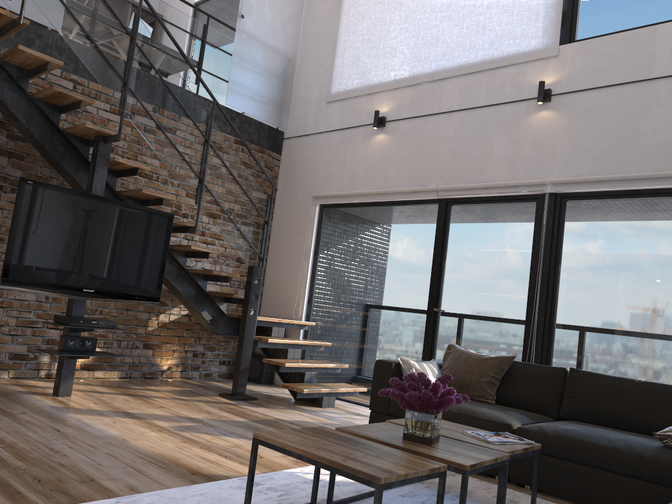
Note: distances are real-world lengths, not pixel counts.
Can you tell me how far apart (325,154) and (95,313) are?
115 inches

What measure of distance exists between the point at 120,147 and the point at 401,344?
10.6ft

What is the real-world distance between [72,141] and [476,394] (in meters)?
3.63

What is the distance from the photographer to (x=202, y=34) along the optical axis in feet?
20.4

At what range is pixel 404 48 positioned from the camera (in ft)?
19.5

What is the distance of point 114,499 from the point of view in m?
2.36

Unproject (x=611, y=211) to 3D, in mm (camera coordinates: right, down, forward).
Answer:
(2114, -379, 4468)

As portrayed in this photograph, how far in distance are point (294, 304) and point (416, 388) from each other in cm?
399

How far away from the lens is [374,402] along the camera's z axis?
13.3ft

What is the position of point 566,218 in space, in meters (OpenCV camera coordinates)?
(1.85, -0.34, 4.69)

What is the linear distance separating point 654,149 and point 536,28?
153 cm

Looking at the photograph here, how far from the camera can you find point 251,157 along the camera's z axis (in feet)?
21.8

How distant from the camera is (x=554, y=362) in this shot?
4.58 m

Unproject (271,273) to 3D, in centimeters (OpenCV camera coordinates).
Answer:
(-75, 14, 678)

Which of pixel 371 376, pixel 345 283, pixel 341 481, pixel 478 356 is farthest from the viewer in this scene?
pixel 345 283

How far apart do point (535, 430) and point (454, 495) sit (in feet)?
2.15

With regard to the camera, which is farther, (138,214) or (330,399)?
(330,399)

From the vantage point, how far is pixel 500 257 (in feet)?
16.5

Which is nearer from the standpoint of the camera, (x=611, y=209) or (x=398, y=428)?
(x=398, y=428)

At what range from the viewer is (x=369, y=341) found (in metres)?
5.78

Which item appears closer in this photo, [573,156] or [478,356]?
[478,356]

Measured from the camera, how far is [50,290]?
13.5 feet

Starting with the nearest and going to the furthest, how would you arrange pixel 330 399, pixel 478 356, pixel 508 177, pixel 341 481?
pixel 341 481 < pixel 478 356 < pixel 508 177 < pixel 330 399
